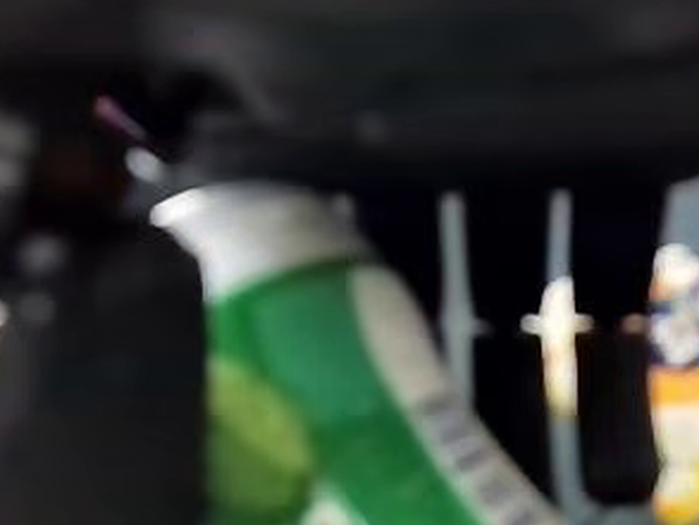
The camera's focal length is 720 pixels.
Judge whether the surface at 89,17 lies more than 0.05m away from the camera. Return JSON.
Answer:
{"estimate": true}
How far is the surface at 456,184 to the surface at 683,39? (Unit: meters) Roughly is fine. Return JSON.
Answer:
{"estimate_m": 0.03}
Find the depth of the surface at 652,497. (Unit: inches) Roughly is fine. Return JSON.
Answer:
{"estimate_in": 4}
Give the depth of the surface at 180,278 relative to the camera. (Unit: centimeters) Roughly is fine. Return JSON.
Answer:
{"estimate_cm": 7}
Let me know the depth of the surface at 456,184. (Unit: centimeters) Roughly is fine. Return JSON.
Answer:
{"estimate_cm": 9}
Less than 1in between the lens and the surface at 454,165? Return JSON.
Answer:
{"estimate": false}
